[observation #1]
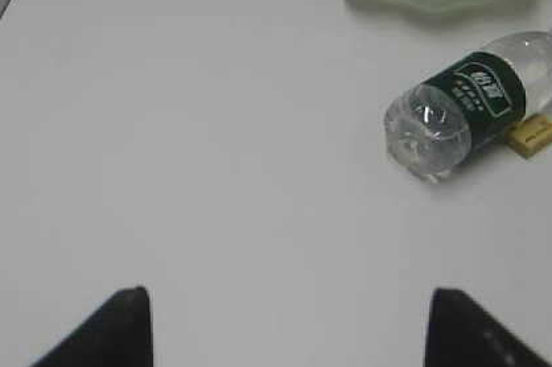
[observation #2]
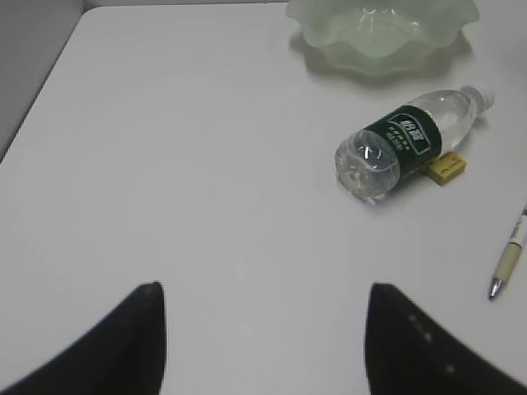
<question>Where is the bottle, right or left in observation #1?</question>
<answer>right</answer>
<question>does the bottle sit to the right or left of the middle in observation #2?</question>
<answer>right</answer>
